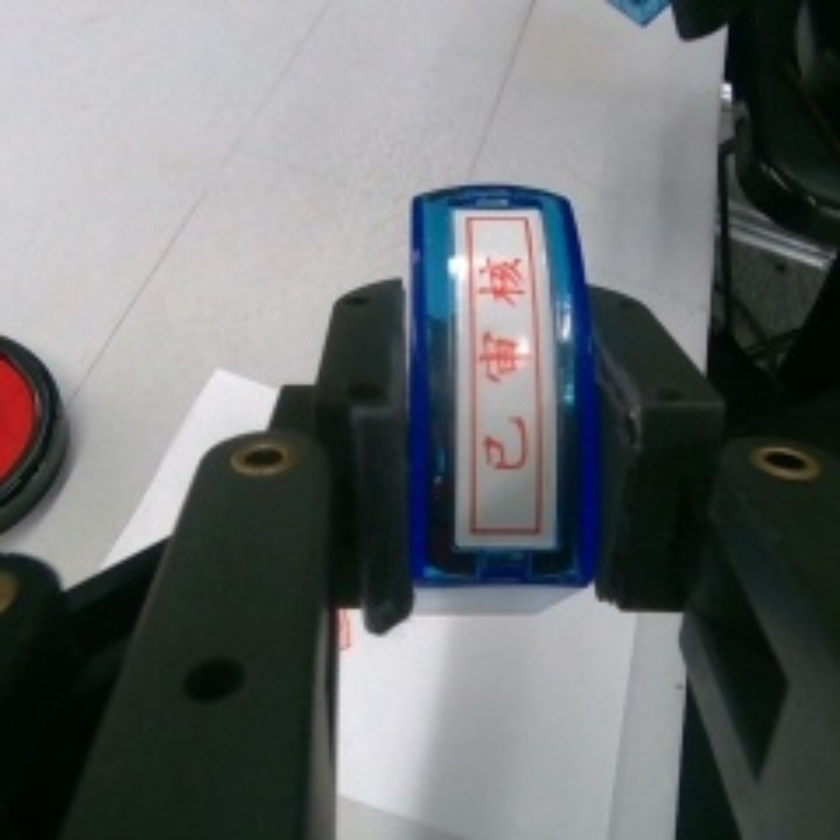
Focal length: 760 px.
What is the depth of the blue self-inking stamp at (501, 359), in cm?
10.4
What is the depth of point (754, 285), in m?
1.259
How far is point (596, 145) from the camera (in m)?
0.341
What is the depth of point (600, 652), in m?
0.219
